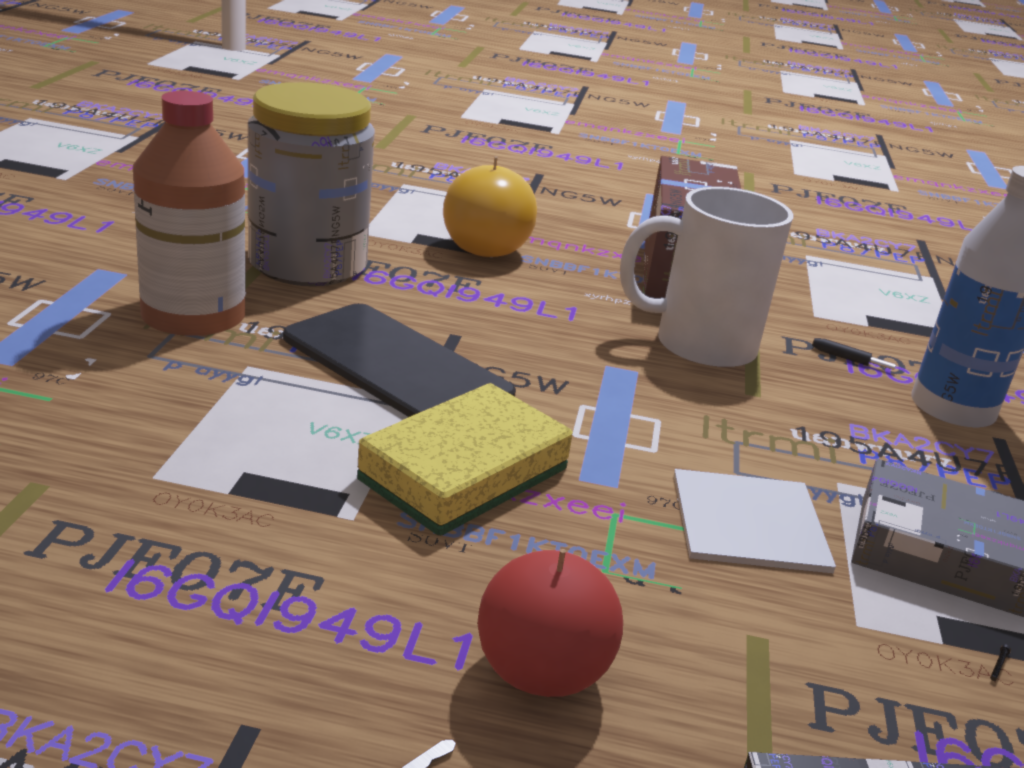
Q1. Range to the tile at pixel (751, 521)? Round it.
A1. 59 centimetres

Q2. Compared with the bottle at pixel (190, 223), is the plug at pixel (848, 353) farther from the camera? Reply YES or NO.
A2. YES

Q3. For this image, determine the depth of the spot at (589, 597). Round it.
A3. 45 centimetres

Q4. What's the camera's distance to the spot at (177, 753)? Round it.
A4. 42 centimetres

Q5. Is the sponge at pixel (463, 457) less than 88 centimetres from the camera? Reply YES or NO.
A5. YES

